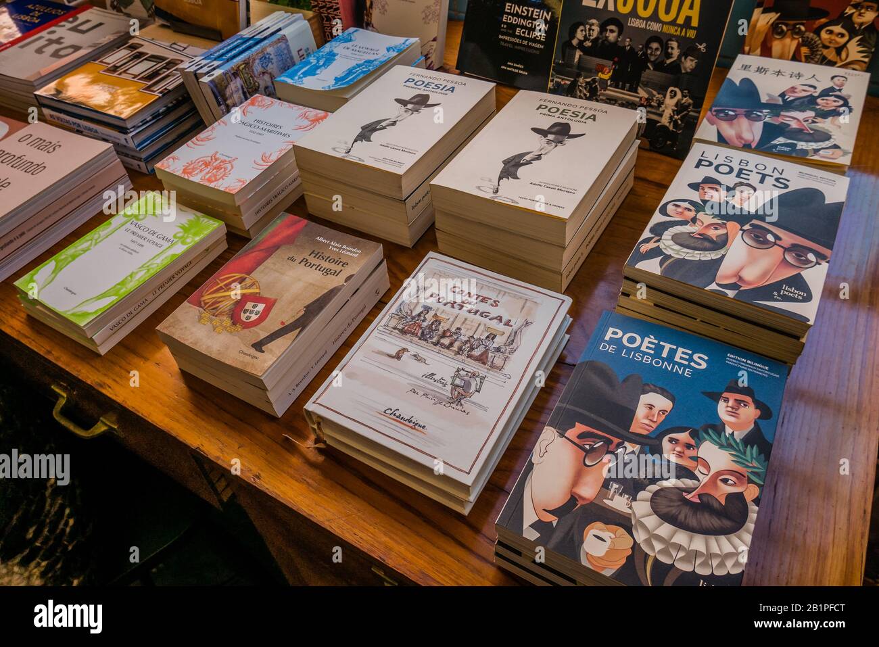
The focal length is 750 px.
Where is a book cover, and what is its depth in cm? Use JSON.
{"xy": [653, 460], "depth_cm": 49.3}
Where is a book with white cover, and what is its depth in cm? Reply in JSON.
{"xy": [442, 368], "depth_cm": 55.7}
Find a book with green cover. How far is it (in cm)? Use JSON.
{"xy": [117, 259], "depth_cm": 67.3}
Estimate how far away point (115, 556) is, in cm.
77.8
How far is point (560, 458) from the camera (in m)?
0.499
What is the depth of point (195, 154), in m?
0.723
